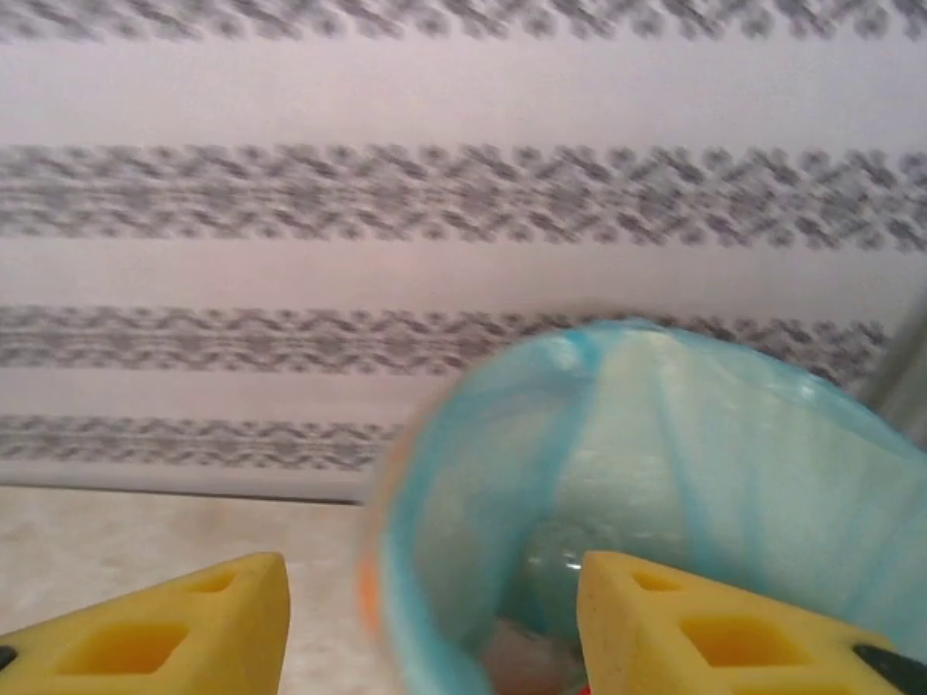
How close are the fingertips to the teal liner at (460, 423), distance-wise?
It measures 22.4 centimetres.
